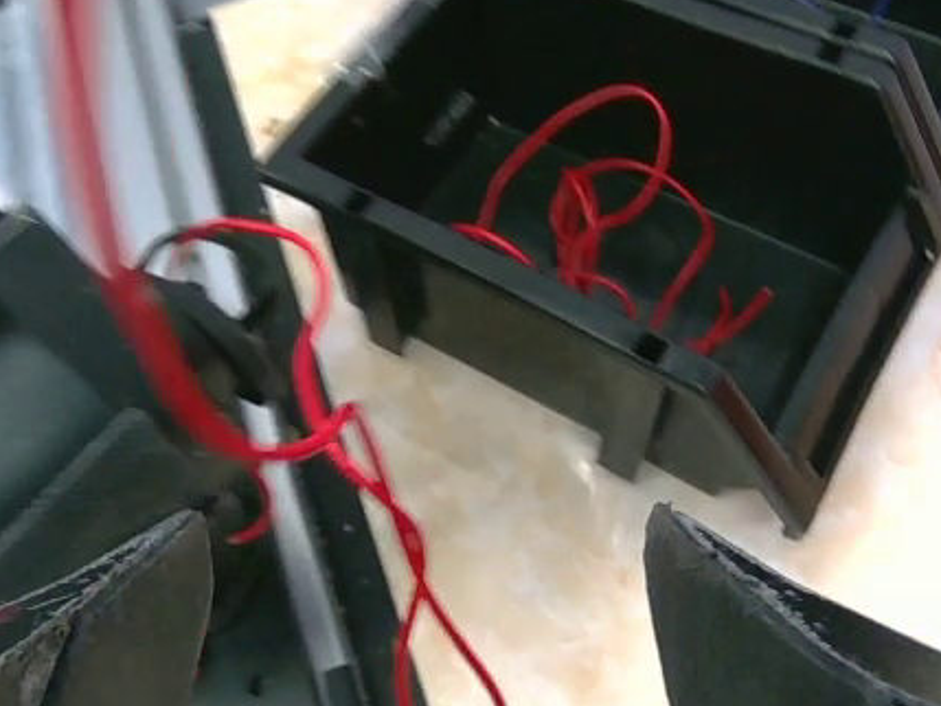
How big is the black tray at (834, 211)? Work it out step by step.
Physical span ≈ 18.0 cm
Opposite edges: (350, 74), (893, 335)
Span in the image = sqrt((893 - 350)^2 + (335 - 74)^2) = 602 px
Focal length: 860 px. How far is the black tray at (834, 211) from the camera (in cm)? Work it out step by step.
Distance from the camera = focal length * physical span / span in the image = 860 * 18.0 / 602 = 25.7 cm
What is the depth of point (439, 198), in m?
0.324
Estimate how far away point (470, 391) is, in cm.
29.4
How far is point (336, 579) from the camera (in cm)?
27.2
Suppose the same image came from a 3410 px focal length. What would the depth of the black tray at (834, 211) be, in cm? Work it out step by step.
Distance from the camera = focal length * physical span / span in the image = 3410 * 18.0 / 602 = 102.0 cm
